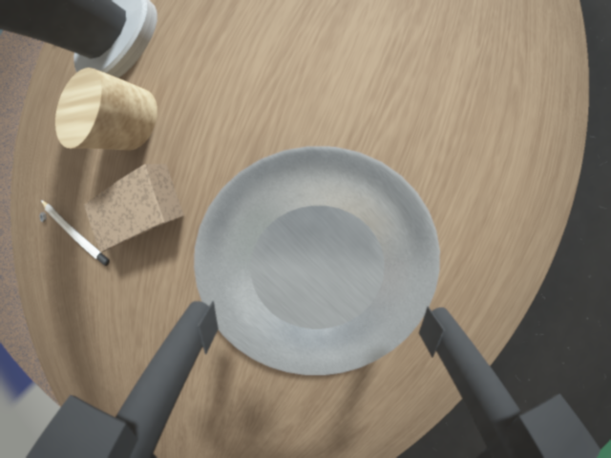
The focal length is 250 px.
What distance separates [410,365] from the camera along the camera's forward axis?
0.642 ft

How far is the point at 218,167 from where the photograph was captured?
16.0cm

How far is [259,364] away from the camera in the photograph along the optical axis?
0.646 feet

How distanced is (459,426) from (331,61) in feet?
1.410

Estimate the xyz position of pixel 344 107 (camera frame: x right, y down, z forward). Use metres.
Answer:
(0.025, -0.080, 0.149)

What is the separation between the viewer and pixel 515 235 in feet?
0.543

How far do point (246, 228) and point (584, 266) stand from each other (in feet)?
1.121

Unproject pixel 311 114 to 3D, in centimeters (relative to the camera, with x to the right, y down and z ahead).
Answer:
(0.4, -7.5, 15.1)

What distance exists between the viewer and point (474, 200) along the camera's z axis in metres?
0.160

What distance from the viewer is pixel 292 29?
0.136 metres

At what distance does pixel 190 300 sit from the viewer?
0.184m

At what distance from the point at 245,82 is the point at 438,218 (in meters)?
0.166

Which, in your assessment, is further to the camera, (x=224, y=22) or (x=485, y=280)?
(x=485, y=280)

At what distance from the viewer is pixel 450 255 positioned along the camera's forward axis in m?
0.170

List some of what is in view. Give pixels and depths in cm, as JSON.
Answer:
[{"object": "nut", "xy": [43, 217], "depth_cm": 16.7}, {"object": "pencil", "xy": [76, 236], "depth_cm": 16.8}, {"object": "plate", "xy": [317, 260], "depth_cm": 16.9}, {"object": "box", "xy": [133, 206], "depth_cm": 13.8}, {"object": "cylinder", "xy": [104, 113], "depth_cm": 9.8}]

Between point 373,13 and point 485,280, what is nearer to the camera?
point 373,13

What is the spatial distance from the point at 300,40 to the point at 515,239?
0.775 ft

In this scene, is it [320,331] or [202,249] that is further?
[320,331]
